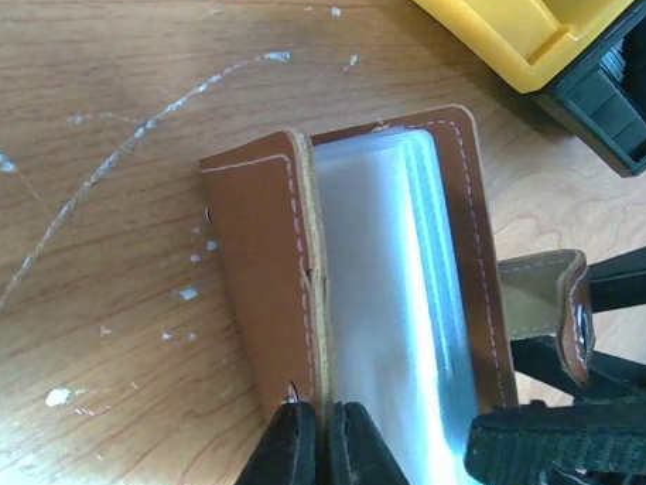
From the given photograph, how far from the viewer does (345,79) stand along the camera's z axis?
0.198m

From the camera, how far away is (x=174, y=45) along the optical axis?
0.151 metres

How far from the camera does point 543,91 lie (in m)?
0.233

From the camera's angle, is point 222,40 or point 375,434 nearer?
point 375,434

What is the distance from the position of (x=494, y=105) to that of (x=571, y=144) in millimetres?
89

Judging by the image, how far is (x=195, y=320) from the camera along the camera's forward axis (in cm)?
15.4

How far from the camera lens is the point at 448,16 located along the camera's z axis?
0.628 ft

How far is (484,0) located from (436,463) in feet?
0.499

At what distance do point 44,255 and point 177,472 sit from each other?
68 mm

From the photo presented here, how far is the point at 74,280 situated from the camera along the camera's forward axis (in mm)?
131

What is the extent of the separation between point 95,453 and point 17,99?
86mm

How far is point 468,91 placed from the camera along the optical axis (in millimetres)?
252

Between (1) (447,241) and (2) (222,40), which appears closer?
(1) (447,241)

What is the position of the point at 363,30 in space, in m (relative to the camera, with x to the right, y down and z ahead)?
(0.015, -0.079, 0.205)

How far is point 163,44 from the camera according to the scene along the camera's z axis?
0.149 m

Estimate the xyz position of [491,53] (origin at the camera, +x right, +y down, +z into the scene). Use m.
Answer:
(0.064, -0.072, 0.210)

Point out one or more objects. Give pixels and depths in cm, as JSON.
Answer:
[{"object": "table", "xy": [75, 178], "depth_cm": 13.2}, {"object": "card holder", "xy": [358, 263], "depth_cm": 12.2}]

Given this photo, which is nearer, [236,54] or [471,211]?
[471,211]
